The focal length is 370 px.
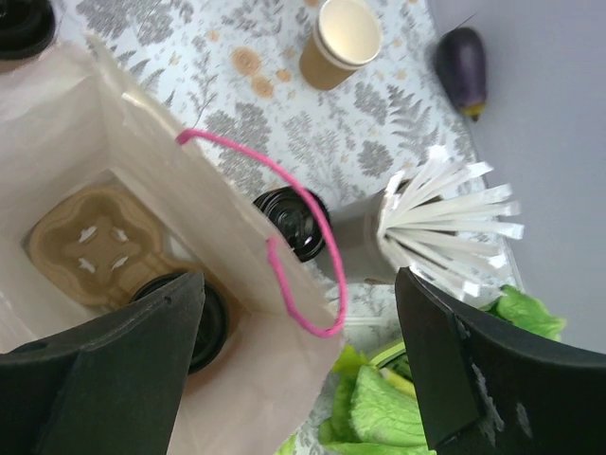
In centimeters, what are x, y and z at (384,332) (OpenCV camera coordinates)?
(11.6, 14.3, 52.8)

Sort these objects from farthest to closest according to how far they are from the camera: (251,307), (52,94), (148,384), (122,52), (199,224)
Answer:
1. (122,52)
2. (251,307)
3. (199,224)
4. (52,94)
5. (148,384)

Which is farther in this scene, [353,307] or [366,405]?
[353,307]

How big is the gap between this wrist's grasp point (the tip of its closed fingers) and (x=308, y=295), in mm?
70

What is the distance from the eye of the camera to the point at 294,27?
0.542 m

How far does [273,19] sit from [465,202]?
1.237 ft

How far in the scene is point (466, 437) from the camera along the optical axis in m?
0.086

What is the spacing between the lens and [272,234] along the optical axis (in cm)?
21.1

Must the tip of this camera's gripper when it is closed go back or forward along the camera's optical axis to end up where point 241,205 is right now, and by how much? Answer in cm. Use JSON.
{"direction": "forward", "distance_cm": 6.1}

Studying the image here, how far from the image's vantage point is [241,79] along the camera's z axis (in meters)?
0.499

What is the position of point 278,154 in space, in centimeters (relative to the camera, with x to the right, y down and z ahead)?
(-3.3, -10.5, 50.4)

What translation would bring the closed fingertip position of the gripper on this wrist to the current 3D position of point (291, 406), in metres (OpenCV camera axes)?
(-0.006, 0.081, 0.064)

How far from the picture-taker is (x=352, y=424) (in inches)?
13.98

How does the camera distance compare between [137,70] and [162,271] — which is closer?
[162,271]

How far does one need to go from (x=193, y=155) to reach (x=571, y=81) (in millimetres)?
560

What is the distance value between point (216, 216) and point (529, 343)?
8.52 inches

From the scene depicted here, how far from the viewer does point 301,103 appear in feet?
1.734

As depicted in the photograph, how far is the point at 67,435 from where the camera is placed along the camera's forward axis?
0.067 m

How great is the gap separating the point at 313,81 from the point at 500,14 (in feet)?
1.064

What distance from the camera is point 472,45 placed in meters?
0.579

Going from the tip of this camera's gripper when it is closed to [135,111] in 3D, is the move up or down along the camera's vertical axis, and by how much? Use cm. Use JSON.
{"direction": "up", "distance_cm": 8.6}

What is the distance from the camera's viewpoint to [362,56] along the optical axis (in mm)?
452

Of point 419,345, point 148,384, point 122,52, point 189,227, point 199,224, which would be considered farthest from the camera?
point 122,52

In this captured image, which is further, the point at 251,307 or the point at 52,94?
the point at 251,307

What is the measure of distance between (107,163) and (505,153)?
23.52 inches

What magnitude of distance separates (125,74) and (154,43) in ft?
1.050

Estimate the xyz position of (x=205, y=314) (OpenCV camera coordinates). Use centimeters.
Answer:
(-8.5, 7.2, 32.3)
